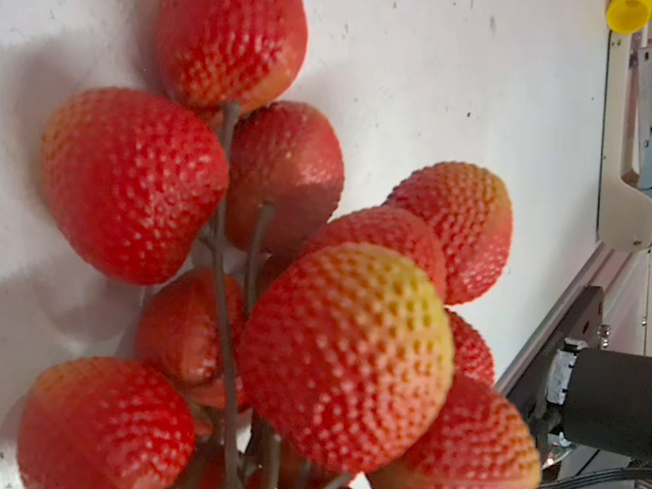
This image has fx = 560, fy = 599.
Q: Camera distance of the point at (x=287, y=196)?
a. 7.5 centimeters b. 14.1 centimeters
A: b
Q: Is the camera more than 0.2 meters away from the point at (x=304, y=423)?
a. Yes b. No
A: b
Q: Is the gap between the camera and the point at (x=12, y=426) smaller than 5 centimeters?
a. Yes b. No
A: b
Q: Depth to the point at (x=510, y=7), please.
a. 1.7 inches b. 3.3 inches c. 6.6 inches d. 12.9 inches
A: d
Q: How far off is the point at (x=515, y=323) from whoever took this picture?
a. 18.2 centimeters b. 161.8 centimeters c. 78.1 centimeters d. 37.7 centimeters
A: d
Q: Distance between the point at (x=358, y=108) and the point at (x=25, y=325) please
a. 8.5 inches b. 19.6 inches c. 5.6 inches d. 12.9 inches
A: c
